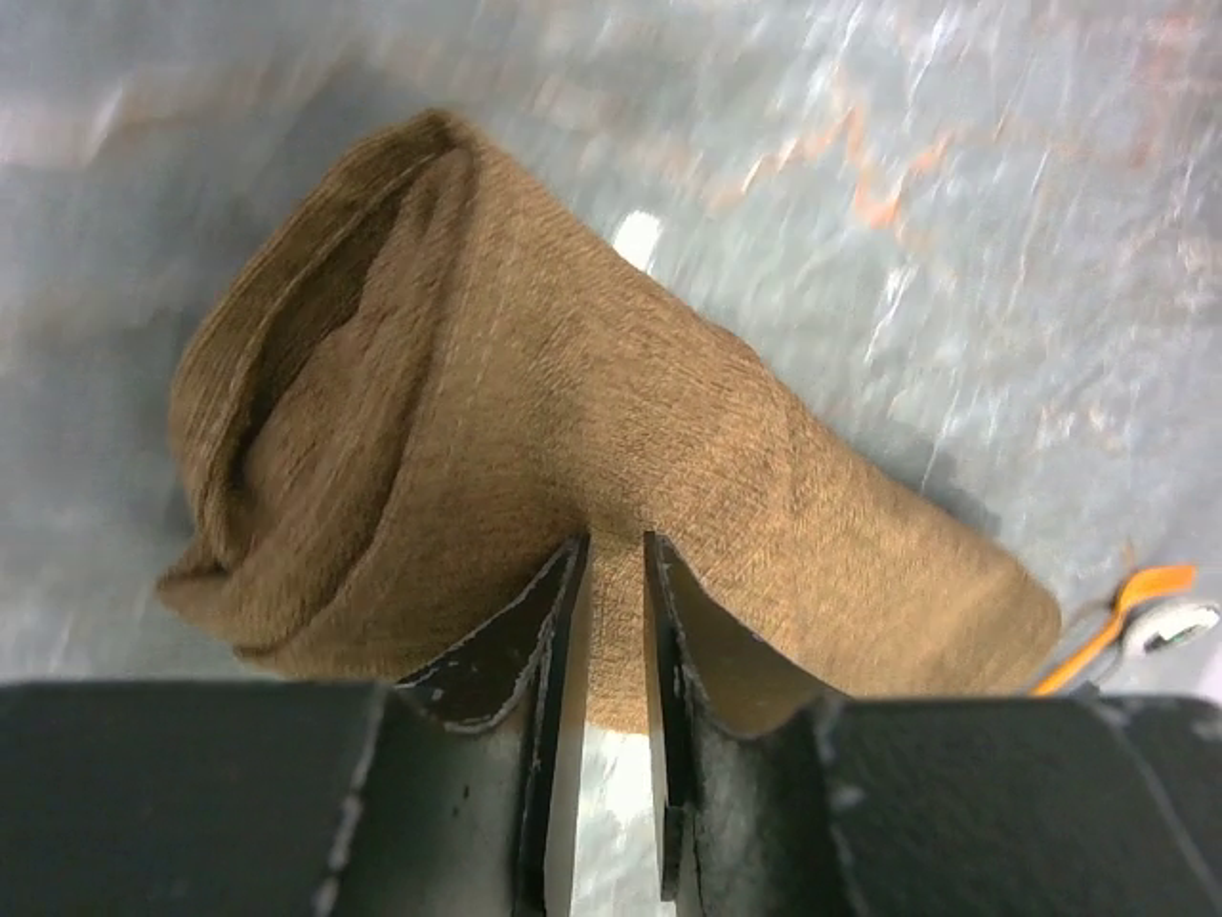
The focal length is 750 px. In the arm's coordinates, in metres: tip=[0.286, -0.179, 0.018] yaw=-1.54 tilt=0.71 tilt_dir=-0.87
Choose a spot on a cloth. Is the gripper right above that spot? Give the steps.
Cloth: pixel (434, 386)
Spot straight below the gripper: (602, 546)
Gap right in the picture ~ -0.031 m
Gap up in the picture ~ 0.042 m
Picture right, in the arm's axes = (cos(yaw), sin(yaw)) = (cos(-1.54), sin(-1.54)) = (0.031, -1.000)
Picture up, in the arm's axes = (-sin(yaw), cos(yaw)) = (1.000, 0.031)
Move = gap right * picture right + gap up * picture up = -0.031 * (0.031, -1.000) + 0.042 * (1.000, 0.031) = (0.041, 0.032) m
Target = tip + move = (0.286, -0.179) + (0.041, 0.032) = (0.327, -0.147) m
Distance to move = sqrt(0.041**2 + 0.032**2) = 0.052 m
Lined up (within 0.02 m)? 0.052 >= 0.02, so no
